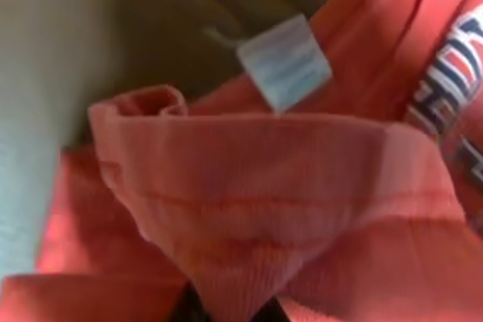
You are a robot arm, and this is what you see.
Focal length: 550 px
[INFO] camera range to the small white sewn-in label: 24.1 centimetres
[INFO] estimated width of the small white sewn-in label: 3.3 centimetres
